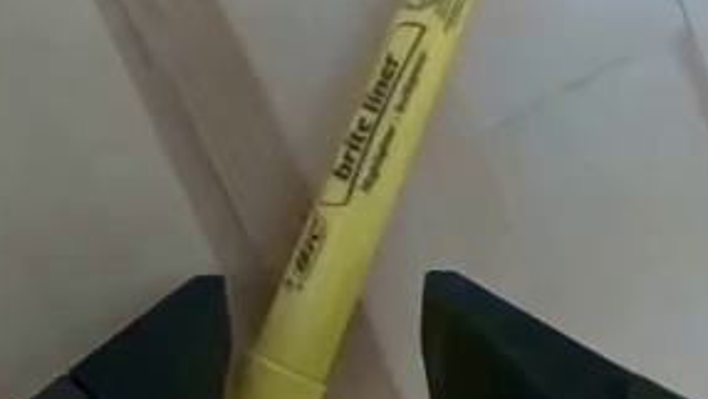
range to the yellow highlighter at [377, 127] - 10.1cm.
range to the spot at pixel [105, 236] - 9.5cm.
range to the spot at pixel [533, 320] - 9.1cm.
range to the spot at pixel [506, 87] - 11.4cm.
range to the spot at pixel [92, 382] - 7.1cm.
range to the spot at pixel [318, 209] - 10.1cm.
